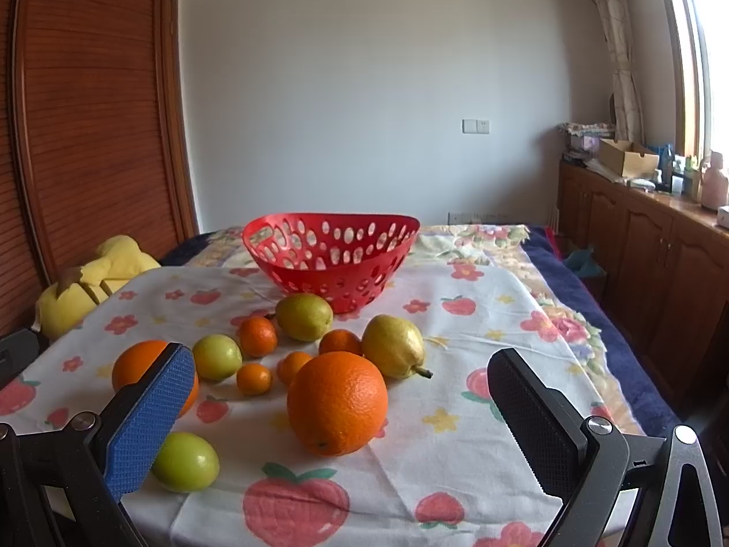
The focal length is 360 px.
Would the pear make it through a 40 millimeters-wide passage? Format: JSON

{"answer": false}

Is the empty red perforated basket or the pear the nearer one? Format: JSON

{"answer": "pear"}

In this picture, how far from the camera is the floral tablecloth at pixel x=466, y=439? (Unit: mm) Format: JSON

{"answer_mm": 250}

